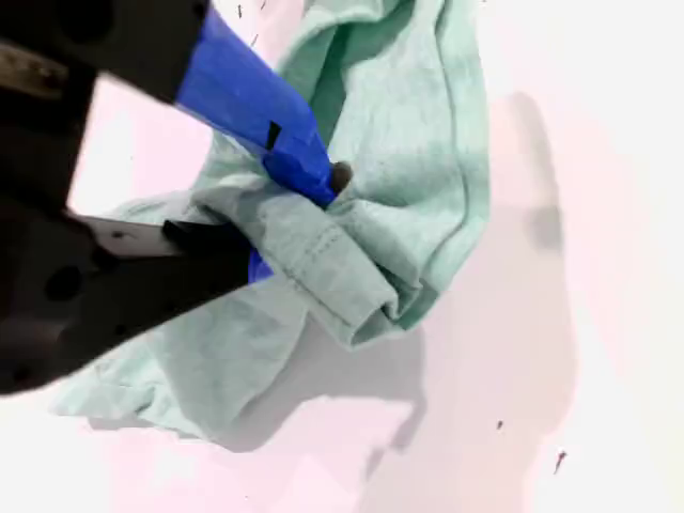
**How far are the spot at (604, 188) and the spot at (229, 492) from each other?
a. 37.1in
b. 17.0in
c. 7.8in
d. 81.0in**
c.

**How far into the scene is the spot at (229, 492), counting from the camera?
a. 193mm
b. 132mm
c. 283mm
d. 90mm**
a.

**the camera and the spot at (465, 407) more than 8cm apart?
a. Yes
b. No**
a.

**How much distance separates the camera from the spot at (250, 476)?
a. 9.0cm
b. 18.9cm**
b.

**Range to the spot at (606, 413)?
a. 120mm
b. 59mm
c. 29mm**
a.

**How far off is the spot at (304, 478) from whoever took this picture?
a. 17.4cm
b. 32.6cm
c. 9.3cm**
a.

